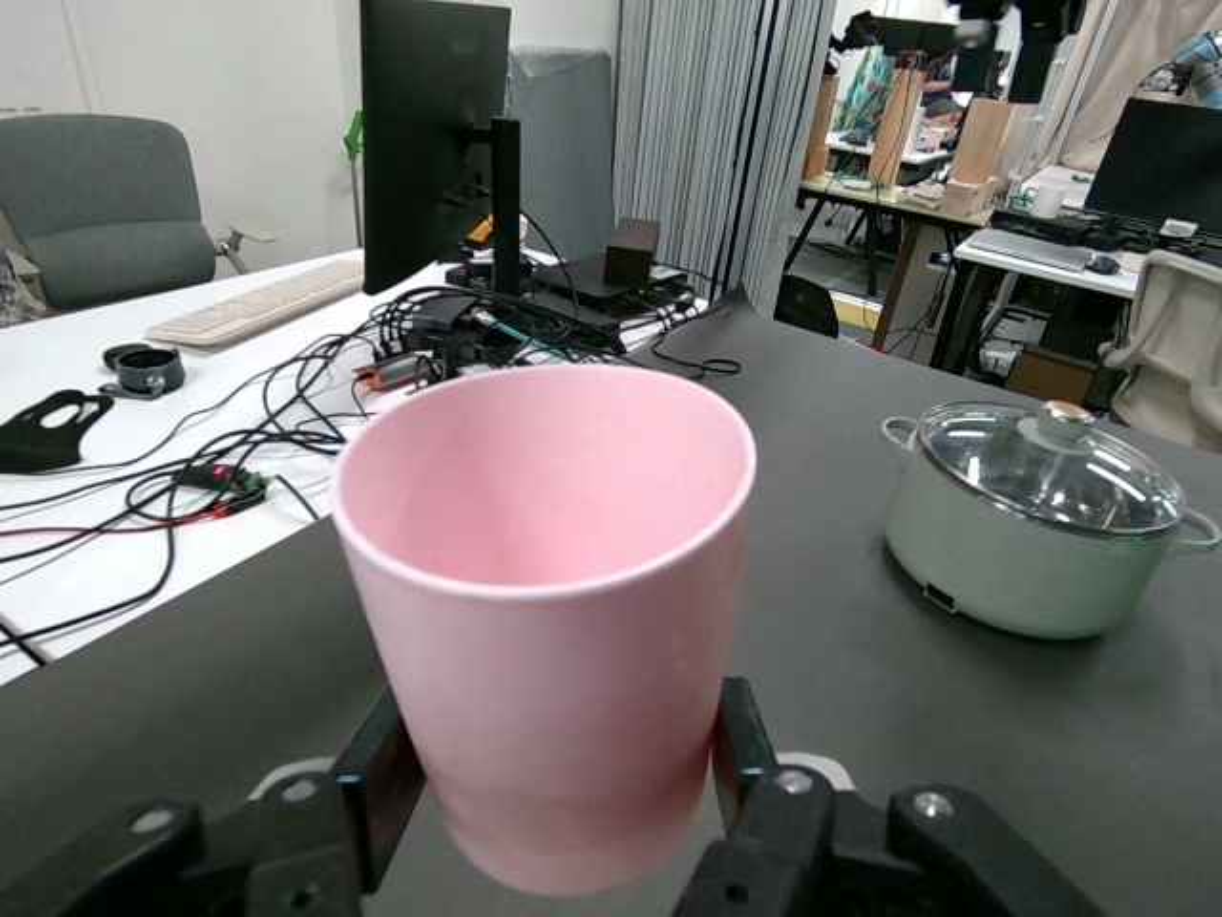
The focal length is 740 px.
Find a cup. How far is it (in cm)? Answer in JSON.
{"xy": [550, 612], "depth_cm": 9.3}
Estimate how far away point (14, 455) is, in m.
0.774
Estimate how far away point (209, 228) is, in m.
2.219
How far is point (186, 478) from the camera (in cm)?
77.7
